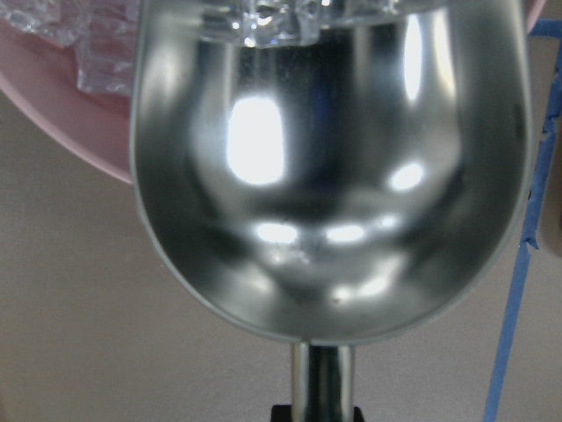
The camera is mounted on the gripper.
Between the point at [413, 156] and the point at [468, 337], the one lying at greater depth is the point at [468, 337].
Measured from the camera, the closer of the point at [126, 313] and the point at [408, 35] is the point at [408, 35].
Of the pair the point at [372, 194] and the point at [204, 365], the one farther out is the point at [204, 365].
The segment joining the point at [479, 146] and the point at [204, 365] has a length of 23cm.
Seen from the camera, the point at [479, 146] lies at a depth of 11cm.
